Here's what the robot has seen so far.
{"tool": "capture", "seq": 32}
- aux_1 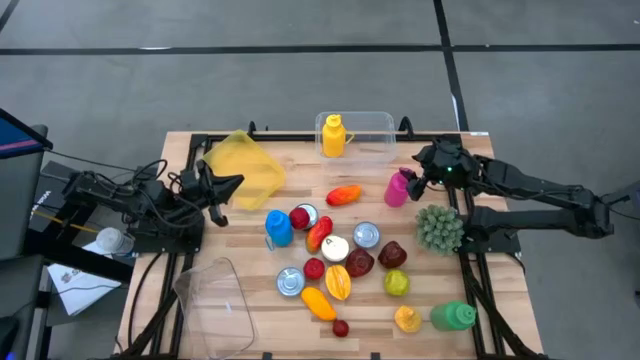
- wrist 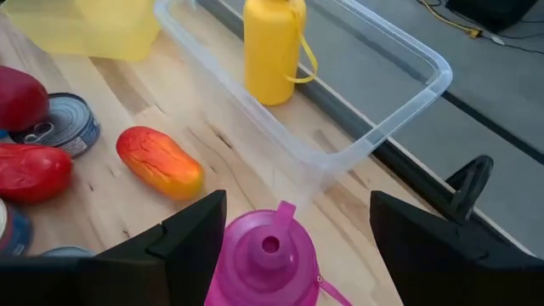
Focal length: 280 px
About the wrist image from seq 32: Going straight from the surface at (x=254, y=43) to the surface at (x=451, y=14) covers 2.6 m.
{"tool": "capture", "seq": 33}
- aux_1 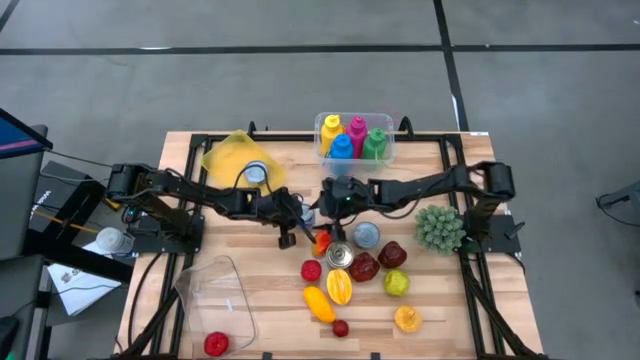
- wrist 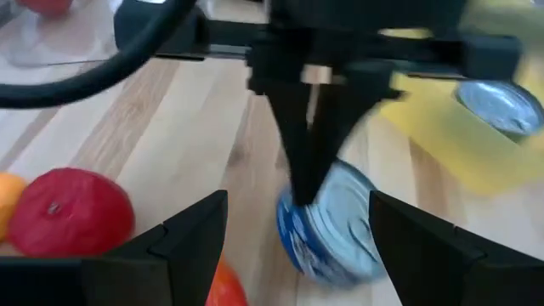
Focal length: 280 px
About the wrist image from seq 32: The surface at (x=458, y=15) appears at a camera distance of 2.2 m.
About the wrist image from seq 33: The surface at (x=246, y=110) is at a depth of 0.3 m.
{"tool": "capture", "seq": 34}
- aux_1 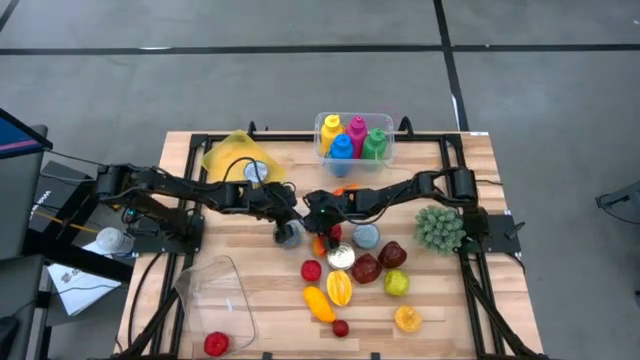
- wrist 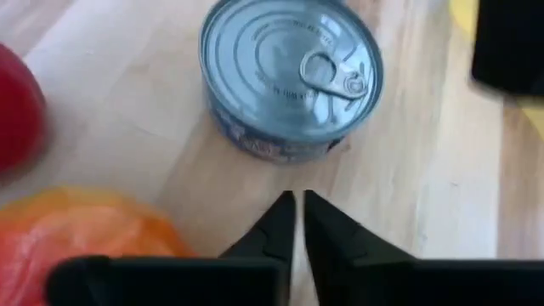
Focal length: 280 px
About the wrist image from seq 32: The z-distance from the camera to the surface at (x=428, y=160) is 1.4 m.
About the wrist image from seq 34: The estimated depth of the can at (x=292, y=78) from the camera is 0.1 m.
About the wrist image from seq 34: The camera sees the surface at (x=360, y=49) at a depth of 0.1 m.
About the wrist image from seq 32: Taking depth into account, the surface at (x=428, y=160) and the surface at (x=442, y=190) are 1.3 m apart.
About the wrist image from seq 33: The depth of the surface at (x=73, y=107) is 0.3 m.
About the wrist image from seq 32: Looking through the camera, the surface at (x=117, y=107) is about 0.4 m away.
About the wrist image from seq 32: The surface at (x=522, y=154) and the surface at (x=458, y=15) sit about 1.3 m from each other.
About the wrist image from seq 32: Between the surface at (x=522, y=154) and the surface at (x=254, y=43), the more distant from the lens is the surface at (x=522, y=154).
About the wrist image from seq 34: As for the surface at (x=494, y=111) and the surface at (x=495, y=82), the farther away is the surface at (x=494, y=111).
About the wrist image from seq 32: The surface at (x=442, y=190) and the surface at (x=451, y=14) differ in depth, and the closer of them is the surface at (x=442, y=190).
